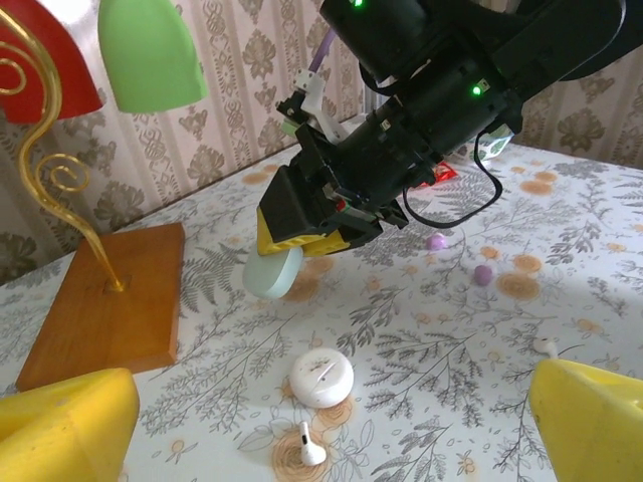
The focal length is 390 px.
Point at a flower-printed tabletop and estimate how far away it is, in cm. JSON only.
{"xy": [422, 342], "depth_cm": 33.8}
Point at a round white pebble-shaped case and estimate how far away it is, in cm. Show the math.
Location: (322, 378)
Edges: (288, 378), (354, 378)
Apparent size = 354 − 288 = 66 px
Actual size ≈ 5.0 cm
Distance = focal length × actual size / apparent size = 390 × 5.0 / 66 = 29.5 cm
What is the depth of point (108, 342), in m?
0.338
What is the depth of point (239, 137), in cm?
64.1
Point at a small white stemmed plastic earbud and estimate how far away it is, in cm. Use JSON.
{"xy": [309, 444], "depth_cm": 25.9}
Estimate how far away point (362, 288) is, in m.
0.398
